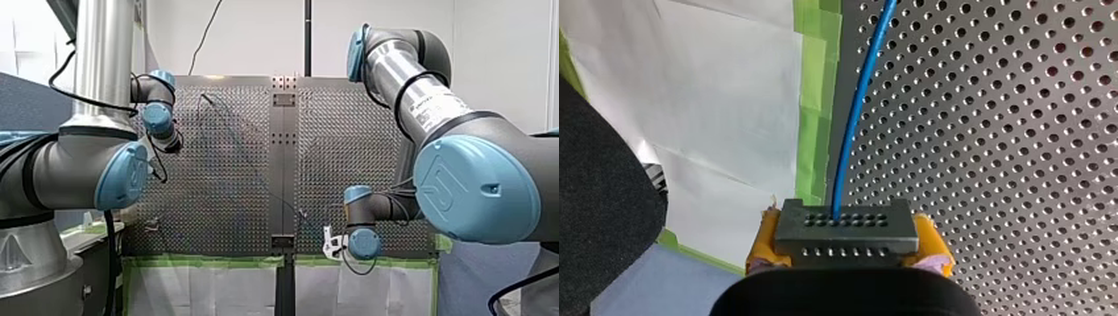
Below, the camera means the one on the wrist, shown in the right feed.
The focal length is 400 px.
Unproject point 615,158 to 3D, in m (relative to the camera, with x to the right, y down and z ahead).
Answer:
(-0.354, -0.016, 0.627)

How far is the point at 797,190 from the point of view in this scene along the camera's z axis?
0.531 metres

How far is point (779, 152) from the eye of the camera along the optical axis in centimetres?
51.1

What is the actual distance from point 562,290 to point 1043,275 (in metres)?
0.633

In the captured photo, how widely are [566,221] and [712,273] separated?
0.269m

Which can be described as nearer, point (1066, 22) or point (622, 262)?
point (1066, 22)

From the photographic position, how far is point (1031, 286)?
46.4cm

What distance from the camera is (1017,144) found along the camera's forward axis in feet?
1.250

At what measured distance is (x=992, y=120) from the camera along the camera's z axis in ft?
1.240

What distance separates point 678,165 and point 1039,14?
1.795 ft

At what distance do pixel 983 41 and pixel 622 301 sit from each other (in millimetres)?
935

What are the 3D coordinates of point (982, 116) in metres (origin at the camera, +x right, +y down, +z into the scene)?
(0.136, -0.050, 0.379)

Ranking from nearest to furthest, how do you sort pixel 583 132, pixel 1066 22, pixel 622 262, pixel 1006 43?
1. pixel 1066 22
2. pixel 1006 43
3. pixel 583 132
4. pixel 622 262

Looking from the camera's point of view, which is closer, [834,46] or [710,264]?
[834,46]

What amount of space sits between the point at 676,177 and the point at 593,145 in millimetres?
128

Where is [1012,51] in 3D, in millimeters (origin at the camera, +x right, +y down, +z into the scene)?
(147, -100, 339)

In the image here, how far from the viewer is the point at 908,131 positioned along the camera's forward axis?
417mm

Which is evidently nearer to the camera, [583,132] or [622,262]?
[583,132]

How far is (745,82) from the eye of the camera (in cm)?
47.5

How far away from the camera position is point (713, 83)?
0.499m

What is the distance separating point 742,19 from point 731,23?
0.019 m

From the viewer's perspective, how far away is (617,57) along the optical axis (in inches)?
21.39

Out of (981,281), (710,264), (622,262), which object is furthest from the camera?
(710,264)
